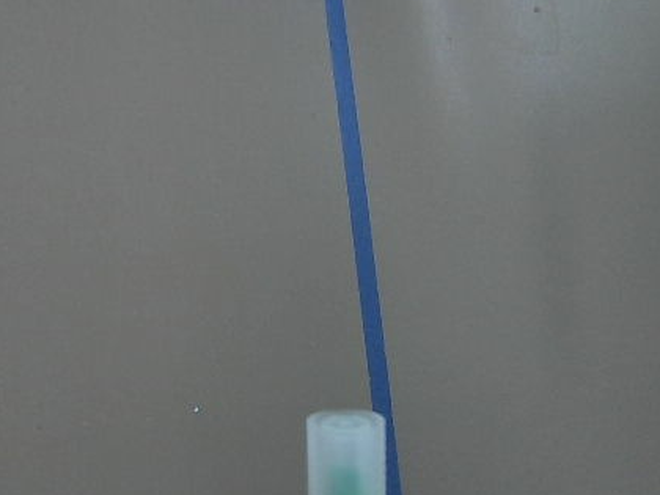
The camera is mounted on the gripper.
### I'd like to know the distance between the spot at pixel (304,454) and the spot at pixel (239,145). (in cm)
16.0

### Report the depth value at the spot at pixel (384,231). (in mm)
387

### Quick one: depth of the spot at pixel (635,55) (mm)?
435

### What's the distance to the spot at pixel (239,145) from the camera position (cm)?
37.8

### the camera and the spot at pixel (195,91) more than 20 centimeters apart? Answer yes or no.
yes

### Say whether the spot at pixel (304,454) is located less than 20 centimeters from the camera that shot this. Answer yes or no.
no

